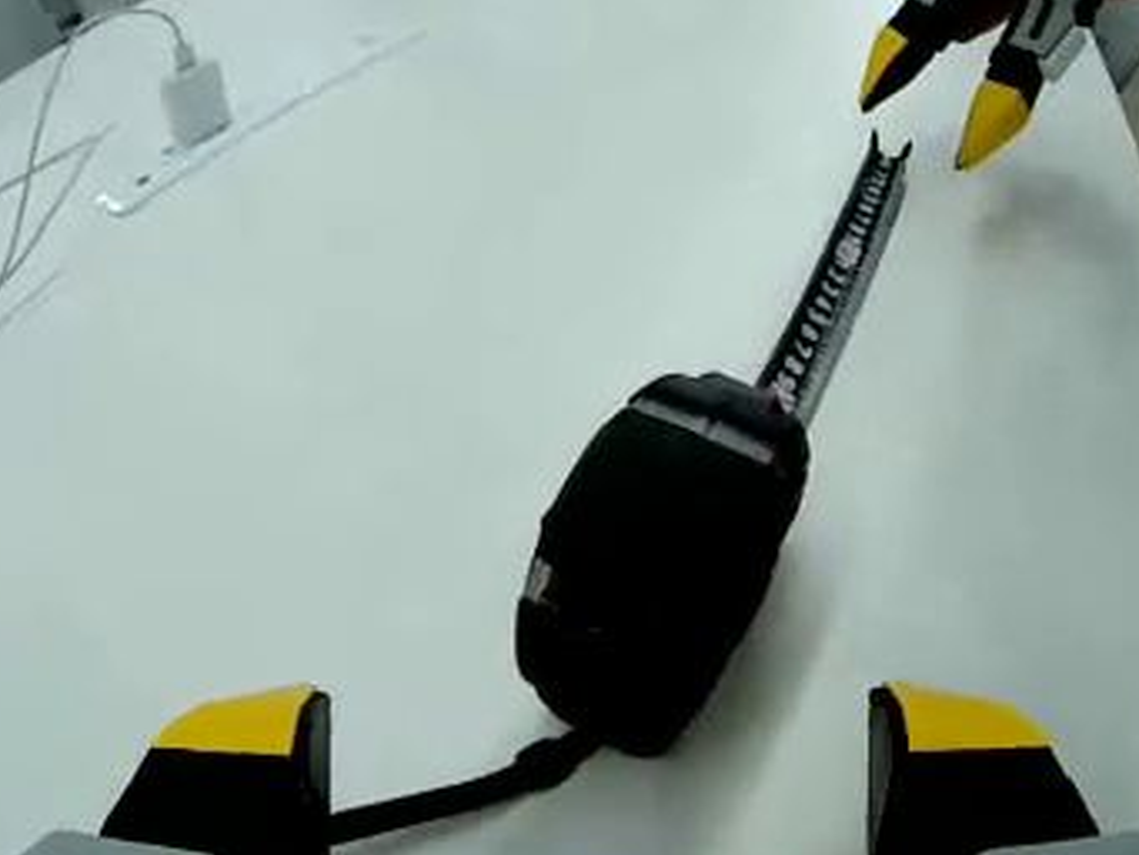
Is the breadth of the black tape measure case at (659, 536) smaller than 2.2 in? yes
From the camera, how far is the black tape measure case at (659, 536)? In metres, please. 0.129 m
